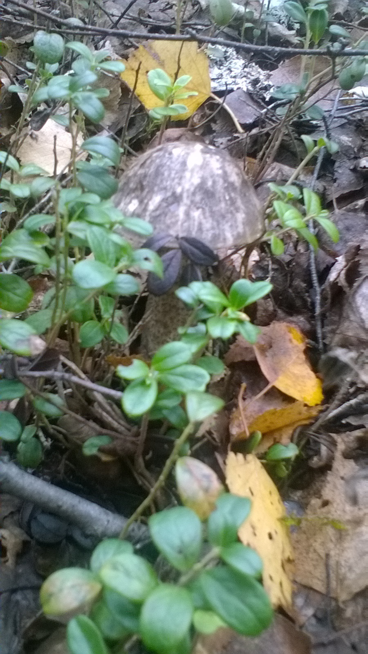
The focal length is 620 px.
Question: How far away does the brown dry leaf seen at (x=262, y=524) sit from the point where this was shot?
Answer: ~22.3 centimetres

Question: Give me the depth of the spot at pixel (x=270, y=418).
Answer: ~26.2 centimetres

Question: Along the viewing direction, how far away is the dark purple leaf seen at (x=168, y=273)?
Answer: ~23.4 centimetres

Question: how far the brown dry leaf seen at (x=262, y=524) from the mushroom seen at (x=189, y=210)
Answer: ~13.2 centimetres

Question: Tell me which of the spot at pixel (x=306, y=437) and the green leaf seen at (x=238, y=600) sits nearer to the lens.
Answer: the green leaf seen at (x=238, y=600)

Question: Quick one: the plant stem seen at (x=161, y=477) nearer the lens than the mushroom seen at (x=189, y=210)?
Answer: yes

Question: Measure the green leaf seen at (x=238, y=600) to the plant stem seen at (x=161, y=477), straight line.
Answer: ~4.3 centimetres

